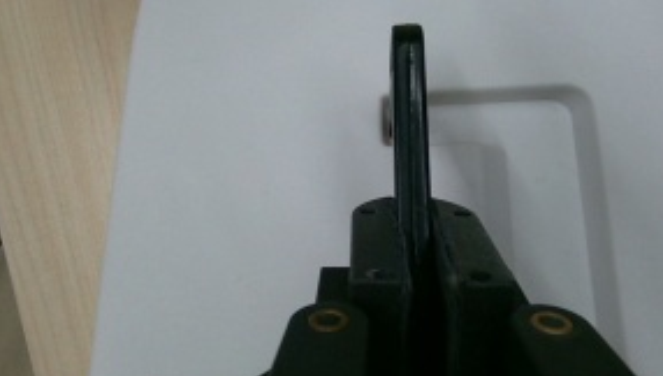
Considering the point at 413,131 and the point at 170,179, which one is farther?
the point at 170,179

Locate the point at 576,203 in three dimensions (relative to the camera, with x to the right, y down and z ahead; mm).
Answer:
(68, 4, 136)

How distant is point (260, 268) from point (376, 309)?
0.070 m

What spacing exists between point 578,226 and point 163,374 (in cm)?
12.0

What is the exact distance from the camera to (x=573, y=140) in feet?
0.462

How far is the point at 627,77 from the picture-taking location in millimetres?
138

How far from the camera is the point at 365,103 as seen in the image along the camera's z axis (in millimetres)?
148

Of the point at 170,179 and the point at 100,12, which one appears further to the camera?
the point at 100,12

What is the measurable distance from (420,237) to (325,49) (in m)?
0.082

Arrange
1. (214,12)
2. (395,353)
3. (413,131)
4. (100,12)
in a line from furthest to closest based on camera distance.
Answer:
(100,12)
(214,12)
(413,131)
(395,353)

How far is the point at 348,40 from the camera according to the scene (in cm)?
15.4

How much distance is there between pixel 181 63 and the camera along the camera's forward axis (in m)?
0.161

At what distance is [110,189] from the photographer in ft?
0.614

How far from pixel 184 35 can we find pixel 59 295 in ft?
0.326

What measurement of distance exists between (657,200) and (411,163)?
7.7 cm

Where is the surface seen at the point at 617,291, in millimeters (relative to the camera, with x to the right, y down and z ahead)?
(74, 27, 124)

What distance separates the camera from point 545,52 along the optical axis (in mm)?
144

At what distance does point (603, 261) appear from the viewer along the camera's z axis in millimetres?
129

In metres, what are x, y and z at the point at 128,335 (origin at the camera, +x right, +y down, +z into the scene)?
(-0.056, 0.041, 0.141)

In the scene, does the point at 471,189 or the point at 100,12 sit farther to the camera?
the point at 100,12

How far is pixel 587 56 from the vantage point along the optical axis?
14.2 centimetres

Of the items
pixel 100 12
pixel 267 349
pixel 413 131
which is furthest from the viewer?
pixel 100 12

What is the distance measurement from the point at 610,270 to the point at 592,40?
0.066 metres
